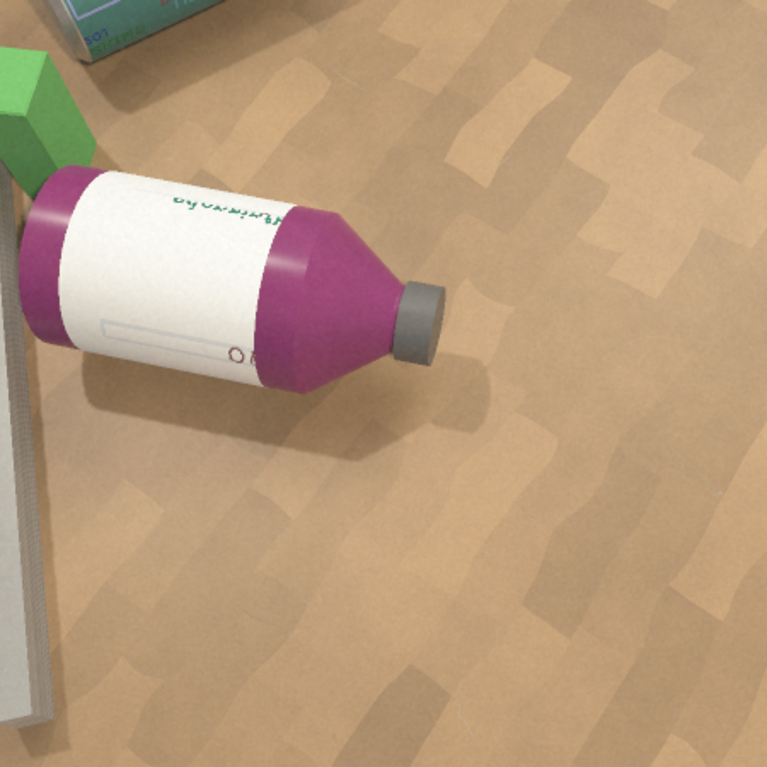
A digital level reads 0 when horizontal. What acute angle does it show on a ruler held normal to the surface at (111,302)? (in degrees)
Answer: 42°
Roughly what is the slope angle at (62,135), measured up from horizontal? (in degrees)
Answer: 90°
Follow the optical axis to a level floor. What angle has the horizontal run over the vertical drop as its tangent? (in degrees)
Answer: 23°
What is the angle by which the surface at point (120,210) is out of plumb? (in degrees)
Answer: 81°
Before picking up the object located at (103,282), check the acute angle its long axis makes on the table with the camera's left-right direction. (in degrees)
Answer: 14°
